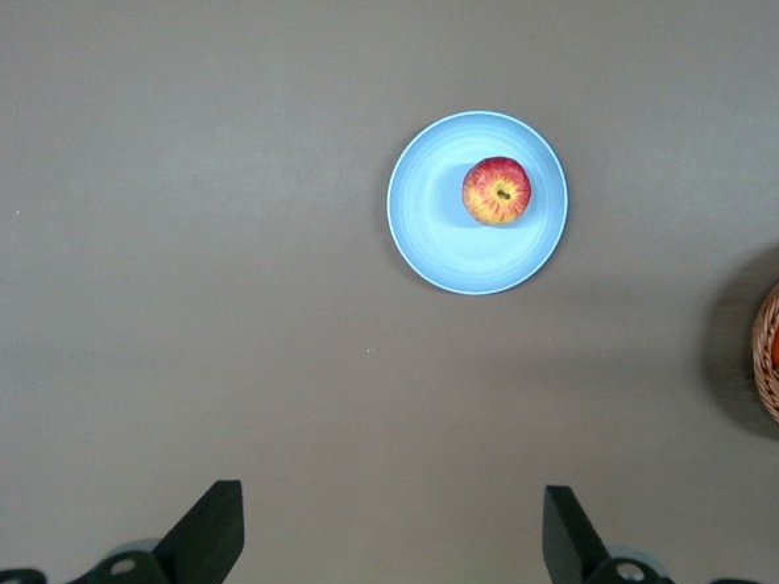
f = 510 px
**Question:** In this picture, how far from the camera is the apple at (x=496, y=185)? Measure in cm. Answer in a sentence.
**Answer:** The estimated depth of the apple at (x=496, y=185) from the camera is 52.3 cm.

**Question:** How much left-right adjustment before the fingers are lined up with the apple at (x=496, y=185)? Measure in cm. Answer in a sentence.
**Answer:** The left-right offset of the apple at (x=496, y=185) with respect to the end effector is 8.2 cm right.

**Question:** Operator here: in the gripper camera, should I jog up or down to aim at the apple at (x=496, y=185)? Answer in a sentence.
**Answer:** In the camera picture, the jaws need to travel toward the apple at (x=496, y=185) by going up.

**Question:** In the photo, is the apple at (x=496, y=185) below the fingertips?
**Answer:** No.

